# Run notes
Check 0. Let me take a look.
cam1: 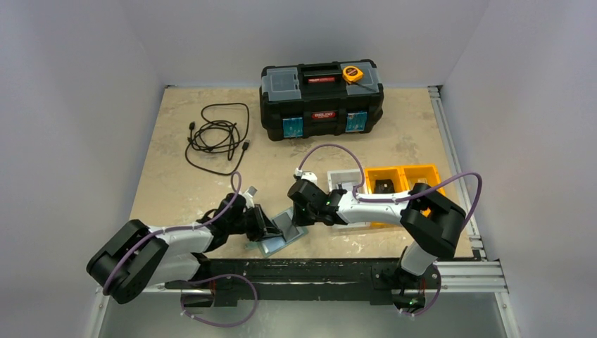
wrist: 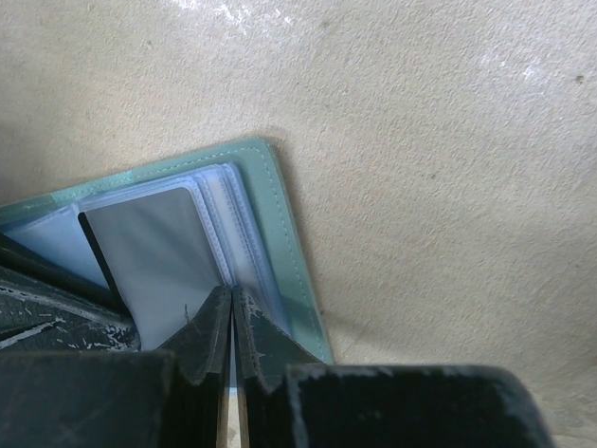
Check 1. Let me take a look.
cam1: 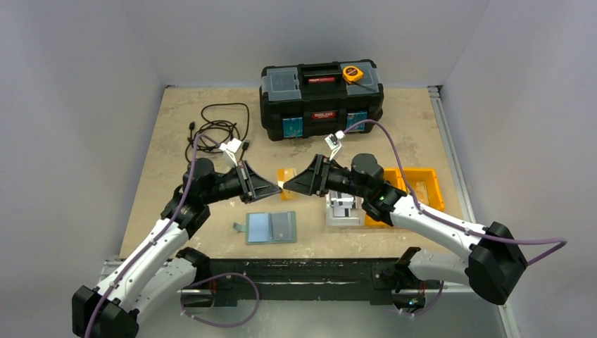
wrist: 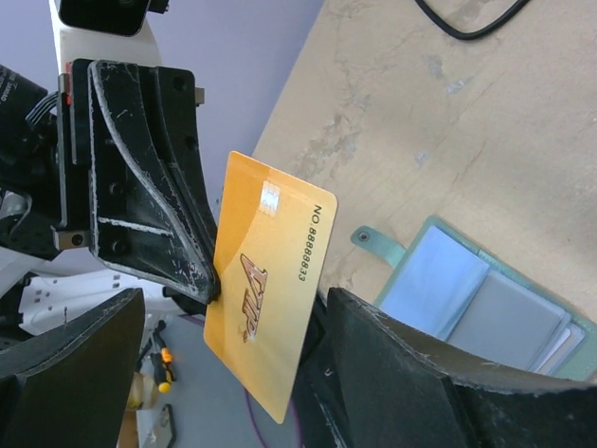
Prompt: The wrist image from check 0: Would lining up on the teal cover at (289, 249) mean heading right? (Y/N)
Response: Y

